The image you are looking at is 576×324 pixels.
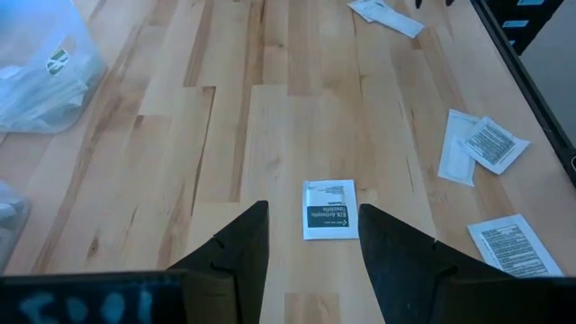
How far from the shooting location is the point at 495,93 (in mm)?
337

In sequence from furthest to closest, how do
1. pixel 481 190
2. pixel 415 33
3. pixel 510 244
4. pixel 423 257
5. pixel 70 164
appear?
pixel 415 33 → pixel 70 164 → pixel 481 190 → pixel 510 244 → pixel 423 257

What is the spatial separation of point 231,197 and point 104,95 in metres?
0.221

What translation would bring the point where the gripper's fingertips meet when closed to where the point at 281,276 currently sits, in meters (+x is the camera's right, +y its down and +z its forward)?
(-0.018, 0.073, 0.130)

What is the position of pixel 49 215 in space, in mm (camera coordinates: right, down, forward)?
(-230, 48, 274)

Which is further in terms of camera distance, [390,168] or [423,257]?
[390,168]

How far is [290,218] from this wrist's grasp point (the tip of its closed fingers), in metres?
0.159

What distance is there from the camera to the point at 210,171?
29.4 centimetres

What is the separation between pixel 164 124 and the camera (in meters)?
0.328

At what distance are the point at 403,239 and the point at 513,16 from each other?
695mm

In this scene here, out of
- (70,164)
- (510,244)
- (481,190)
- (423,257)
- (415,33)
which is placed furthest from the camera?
(415,33)

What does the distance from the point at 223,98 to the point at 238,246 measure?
29.9 centimetres

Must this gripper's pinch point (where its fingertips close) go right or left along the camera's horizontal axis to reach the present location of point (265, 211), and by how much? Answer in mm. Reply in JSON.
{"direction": "left", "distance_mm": 19}

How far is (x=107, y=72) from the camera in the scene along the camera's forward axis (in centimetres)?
37.7

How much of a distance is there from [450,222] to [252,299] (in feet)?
0.778

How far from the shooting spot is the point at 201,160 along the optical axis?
0.301 meters

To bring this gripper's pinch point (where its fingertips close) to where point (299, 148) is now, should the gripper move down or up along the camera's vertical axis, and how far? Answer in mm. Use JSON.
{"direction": "up", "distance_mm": 35}

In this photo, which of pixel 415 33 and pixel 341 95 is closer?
pixel 341 95

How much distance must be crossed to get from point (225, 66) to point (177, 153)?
0.138 m

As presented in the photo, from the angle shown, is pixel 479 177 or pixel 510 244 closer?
pixel 510 244

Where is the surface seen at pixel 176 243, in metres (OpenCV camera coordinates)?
(-0.101, 0.070, 0.257)

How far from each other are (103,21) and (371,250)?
1.712ft

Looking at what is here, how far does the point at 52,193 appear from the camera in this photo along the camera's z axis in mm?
287

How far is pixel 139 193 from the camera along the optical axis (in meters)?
0.283

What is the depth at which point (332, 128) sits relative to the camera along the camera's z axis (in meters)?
0.317

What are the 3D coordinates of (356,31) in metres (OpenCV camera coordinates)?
(0.092, -0.184, 0.403)

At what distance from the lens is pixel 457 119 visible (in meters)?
0.317
